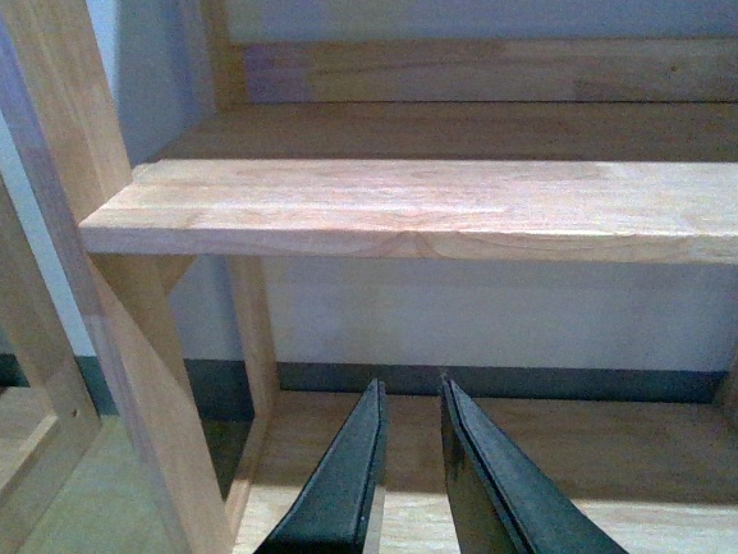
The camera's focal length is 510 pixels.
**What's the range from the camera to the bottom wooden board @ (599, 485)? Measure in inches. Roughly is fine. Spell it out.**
twenty-three inches

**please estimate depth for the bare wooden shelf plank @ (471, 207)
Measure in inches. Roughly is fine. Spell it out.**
eleven inches

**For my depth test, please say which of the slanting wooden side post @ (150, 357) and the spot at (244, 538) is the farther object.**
the spot at (244, 538)

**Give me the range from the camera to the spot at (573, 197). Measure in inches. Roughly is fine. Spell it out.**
twelve inches

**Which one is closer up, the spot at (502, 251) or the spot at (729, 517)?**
the spot at (502, 251)

